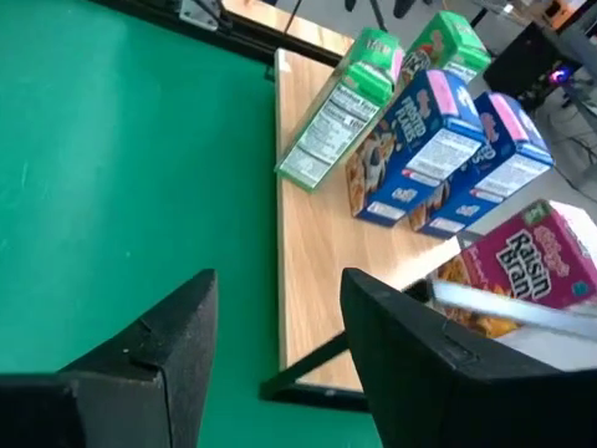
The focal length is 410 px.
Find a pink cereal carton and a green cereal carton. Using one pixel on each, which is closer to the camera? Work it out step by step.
Pink cereal carton: at (544, 261), depth ≈ 26.5 cm
Green cereal carton: at (342, 116), depth ≈ 30.3 cm
Comparison: 26.5 < 30.3
Closer to the camera: pink cereal carton
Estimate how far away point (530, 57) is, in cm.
294.7
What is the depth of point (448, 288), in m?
0.165
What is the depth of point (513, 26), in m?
3.645
